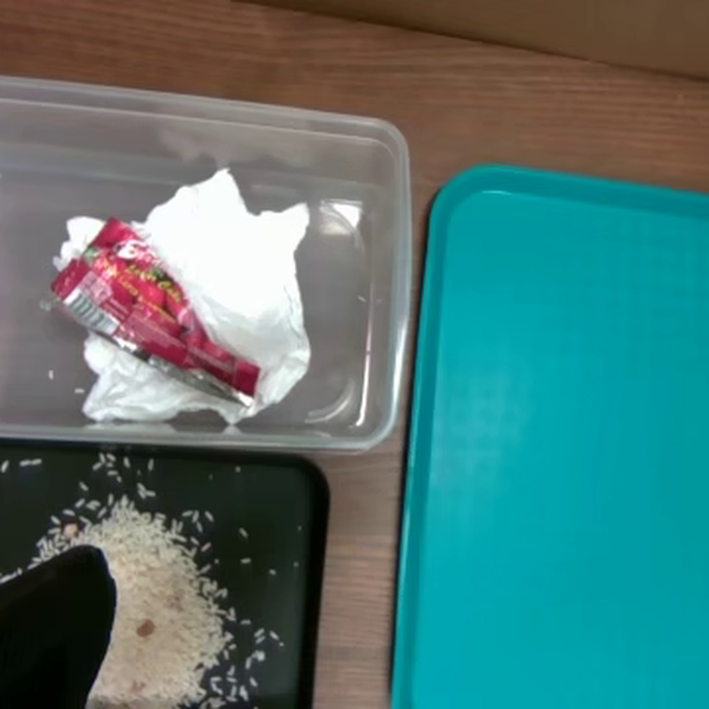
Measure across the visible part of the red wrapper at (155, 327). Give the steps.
True size ≈ 11.3 cm
Opposite edges: (83, 255), (221, 393)
Apparent size = √((221 - 83)² + (393 - 255)²) = 195 px
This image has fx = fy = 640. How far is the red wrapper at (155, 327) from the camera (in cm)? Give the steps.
Distance = focal length · true size / apparent size = 640 · 11.3 / 195 = 37.1 cm
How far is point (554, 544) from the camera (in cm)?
44.9
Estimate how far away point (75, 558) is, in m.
0.087
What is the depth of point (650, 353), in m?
0.478
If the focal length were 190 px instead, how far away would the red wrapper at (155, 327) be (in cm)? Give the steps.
Distance = focal length · true size / apparent size = 190 · 11.3 / 195 = 11.0 cm
